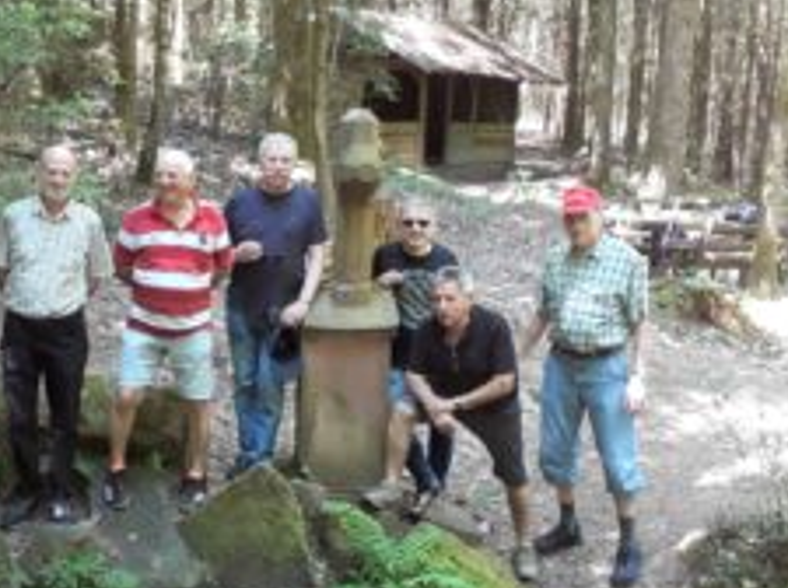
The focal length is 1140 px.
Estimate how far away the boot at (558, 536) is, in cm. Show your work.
Opposite edges: (535, 544), (581, 529)
True span ~ 23.3 cm
Span in the image = sqrt((581 - 535)**2 + (544 - 529)**2) = 48 px
Distance = focal length * true span / span in the image = 1140 * 23.3 / 48 = 553.4 cm
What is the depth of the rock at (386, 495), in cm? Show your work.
Opposite edges: (360, 496), (405, 496)
True span ~ 21.3 cm
Span in the image = 405 - 360 = 45 px
Distance = focal length * true span / span in the image = 1140 * 21.3 / 45 = 539.6 cm
